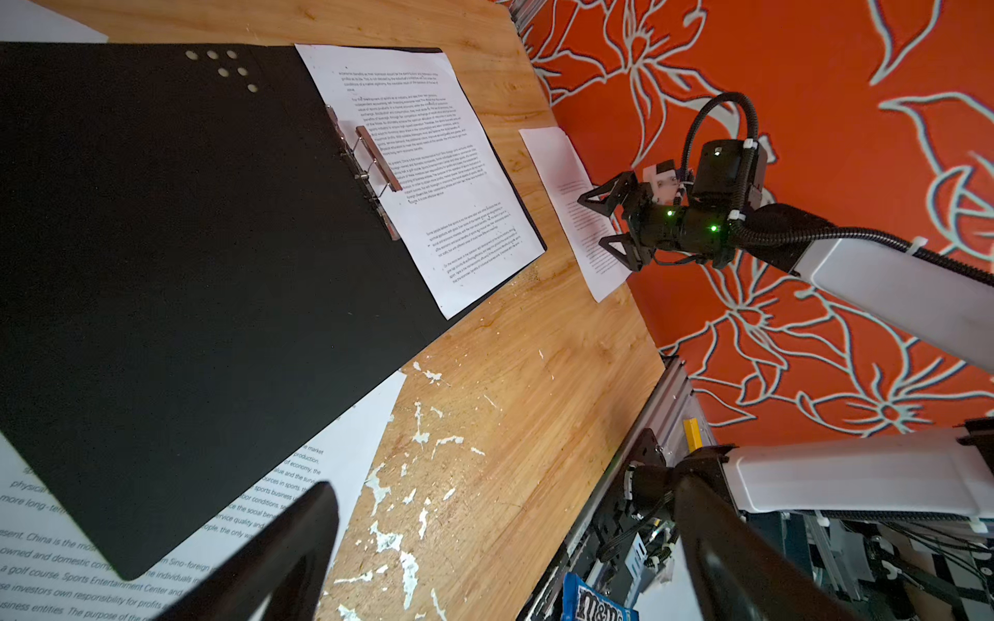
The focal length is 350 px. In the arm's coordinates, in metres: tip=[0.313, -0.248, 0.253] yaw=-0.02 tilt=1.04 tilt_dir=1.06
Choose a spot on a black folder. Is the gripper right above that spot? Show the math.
Black folder: at (215, 298)
Going straight down, the gripper lands at: (300, 472)
Error right in the picture ≈ -0.079 m
Error up in the picture ≈ 0.110 m
Picture right, in the arm's axes = (cos(yaw), sin(yaw)) = (cos(-0.02), sin(-0.02)) = (1.000, -0.020)
Picture up, in the arm's axes = (-sin(yaw), cos(yaw)) = (0.020, 1.000)
Move = error right × picture right + error up × picture up = -0.079 × (1.000, -0.020) + 0.110 × (0.020, 1.000) = (-0.077, 0.112) m
Target = tip + move = (0.313, -0.248) + (-0.077, 0.112) = (0.236, -0.136) m
Length of the move = √((-0.077)² + 0.112²) = 0.136 m
Lined up (within 0.02 m)? 0.136 ≥ 0.02, so no
